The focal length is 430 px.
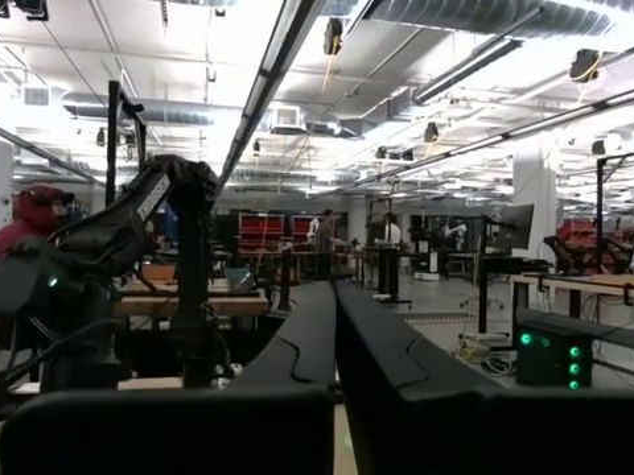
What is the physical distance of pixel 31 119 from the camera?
4.559m

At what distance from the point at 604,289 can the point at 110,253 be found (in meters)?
3.264

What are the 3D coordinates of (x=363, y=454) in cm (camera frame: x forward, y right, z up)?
(7.9, 0.8, -4.0)

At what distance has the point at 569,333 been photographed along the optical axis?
3254mm

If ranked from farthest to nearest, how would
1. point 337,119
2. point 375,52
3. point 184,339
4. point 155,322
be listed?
point 337,119 → point 375,52 → point 155,322 → point 184,339

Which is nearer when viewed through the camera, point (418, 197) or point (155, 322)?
point (155, 322)

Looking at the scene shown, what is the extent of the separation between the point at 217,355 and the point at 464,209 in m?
5.594

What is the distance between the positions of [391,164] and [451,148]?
78.9 cm

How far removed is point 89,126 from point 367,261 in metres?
3.894

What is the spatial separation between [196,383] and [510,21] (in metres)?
2.986

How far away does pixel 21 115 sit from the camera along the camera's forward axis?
14.774 feet

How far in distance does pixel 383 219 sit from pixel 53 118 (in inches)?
165.50

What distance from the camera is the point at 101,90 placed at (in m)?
4.886

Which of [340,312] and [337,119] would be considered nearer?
[340,312]

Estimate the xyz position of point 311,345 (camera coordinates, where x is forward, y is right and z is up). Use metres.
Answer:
(0.072, -0.001, -0.018)

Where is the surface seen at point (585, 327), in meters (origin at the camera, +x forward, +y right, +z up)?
(3.297, 1.998, -0.675)

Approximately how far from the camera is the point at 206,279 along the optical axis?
702mm

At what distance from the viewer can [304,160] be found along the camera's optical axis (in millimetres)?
5812

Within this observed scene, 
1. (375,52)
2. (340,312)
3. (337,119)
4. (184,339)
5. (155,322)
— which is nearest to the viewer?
(340,312)

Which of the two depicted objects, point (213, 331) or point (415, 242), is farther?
point (415, 242)

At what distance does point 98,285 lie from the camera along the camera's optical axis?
44.6 cm

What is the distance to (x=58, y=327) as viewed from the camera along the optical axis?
1.316ft

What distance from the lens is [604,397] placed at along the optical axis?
3.6 cm
